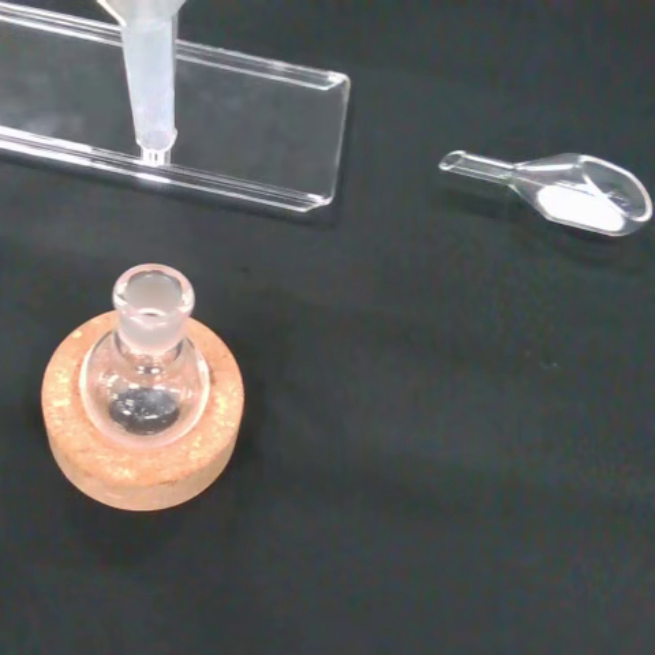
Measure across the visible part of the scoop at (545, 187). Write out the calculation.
Real span ≈ 2.9 cm
Edge pixels: (539, 213), (554, 156)
Span in pixels = sqrt((554 - 539)^2 + (213 - 156)^2) = 59 px
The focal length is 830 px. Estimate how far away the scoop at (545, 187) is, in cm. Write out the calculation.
Distance = focal length * real span / span in pixels = 830 * 2.9 / 59 = 40.8 cm
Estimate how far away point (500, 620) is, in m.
0.316
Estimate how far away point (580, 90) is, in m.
0.482
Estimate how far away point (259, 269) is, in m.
0.389
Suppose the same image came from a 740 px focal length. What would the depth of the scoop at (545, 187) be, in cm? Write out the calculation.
Distance = focal length * real span / span in pixels = 740 * 2.9 / 59 = 36.4 cm
